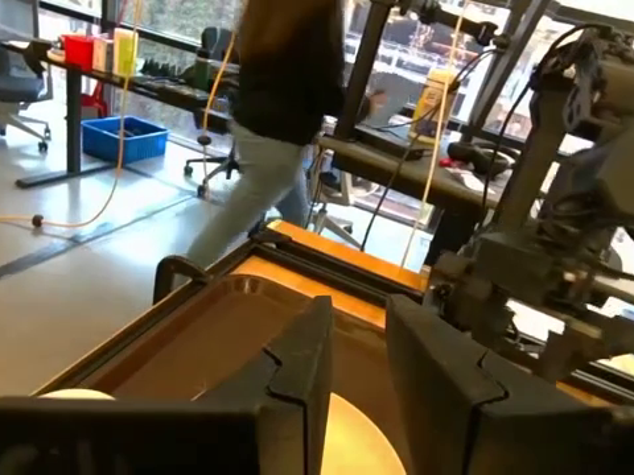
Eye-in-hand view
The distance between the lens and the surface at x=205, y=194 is 296cm.
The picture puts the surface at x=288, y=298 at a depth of 64cm.
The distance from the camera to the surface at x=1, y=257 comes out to 182cm.
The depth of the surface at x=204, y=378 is 47cm.
